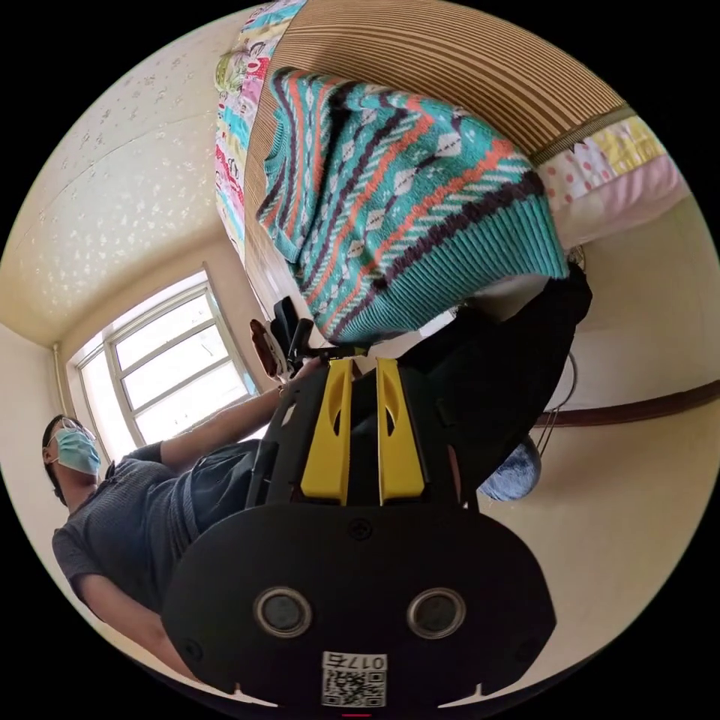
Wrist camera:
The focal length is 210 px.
From where the picture was taken, the spot at pixel x=487, y=531 is about 4 cm away.
The distance from the camera to the spot at pixel x=418, y=493 comes out to 6 cm.
The estimated depth of the spot at pixel x=328, y=516 from the camera is 5 cm.
The distance from the camera to the spot at pixel x=261, y=385 comes out to 158 cm.
The distance from the camera to the spot at pixel x=404, y=452 comes out to 7 cm.
